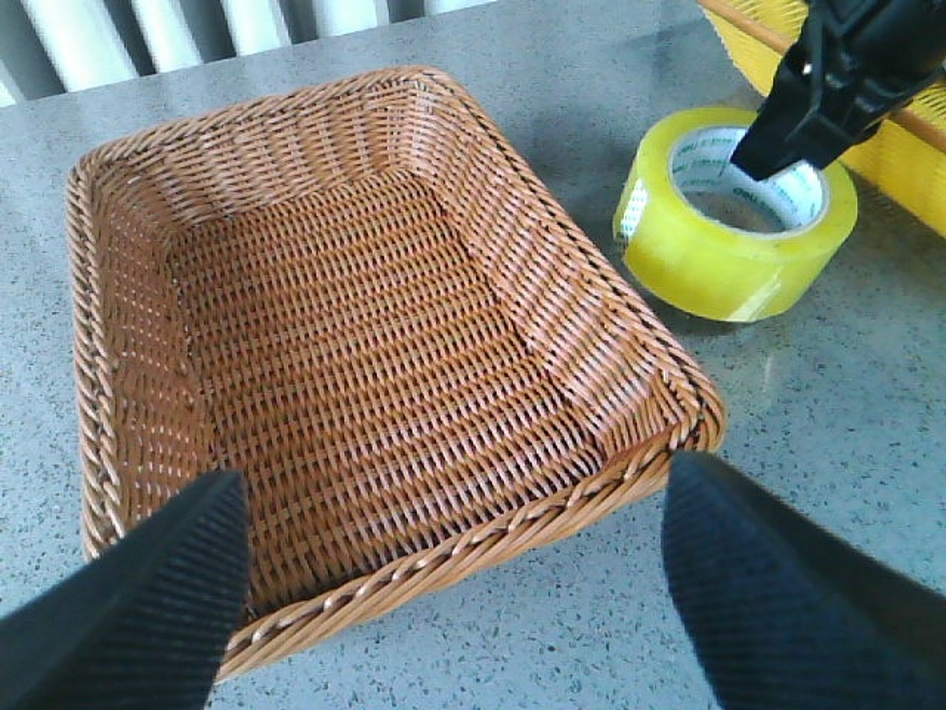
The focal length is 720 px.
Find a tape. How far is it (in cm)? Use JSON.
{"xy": [730, 247], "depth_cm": 35.2}
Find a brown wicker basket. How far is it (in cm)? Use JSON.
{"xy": [340, 302], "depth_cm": 41.5}
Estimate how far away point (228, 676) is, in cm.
22.9
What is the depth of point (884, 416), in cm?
35.7
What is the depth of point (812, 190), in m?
0.386
